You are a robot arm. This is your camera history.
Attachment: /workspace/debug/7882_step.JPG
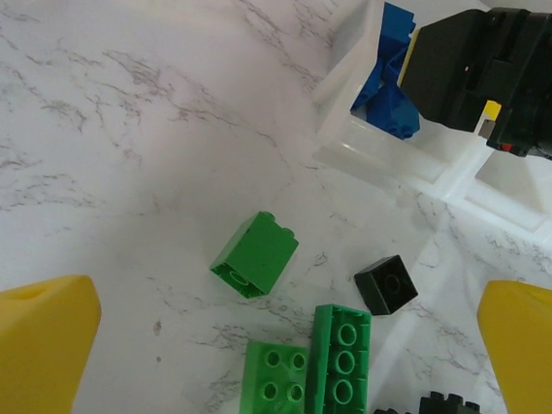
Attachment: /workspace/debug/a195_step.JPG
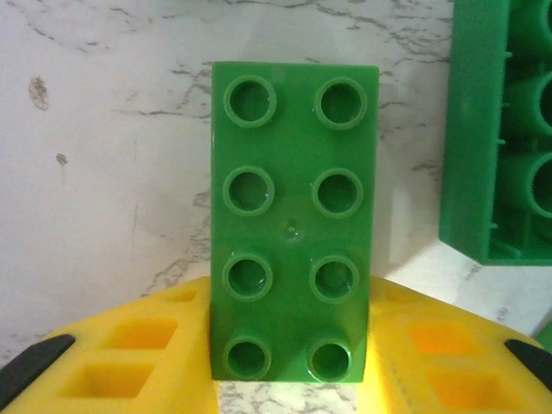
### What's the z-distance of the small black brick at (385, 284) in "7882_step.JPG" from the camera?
0.263 meters

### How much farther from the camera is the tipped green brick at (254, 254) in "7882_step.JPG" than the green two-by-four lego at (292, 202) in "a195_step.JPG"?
0.145 meters

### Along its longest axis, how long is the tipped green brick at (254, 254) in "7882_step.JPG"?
0.049 meters

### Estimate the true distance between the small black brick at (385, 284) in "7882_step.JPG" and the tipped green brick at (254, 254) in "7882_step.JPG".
0.103 meters

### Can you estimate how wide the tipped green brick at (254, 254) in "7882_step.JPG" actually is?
0.035 meters

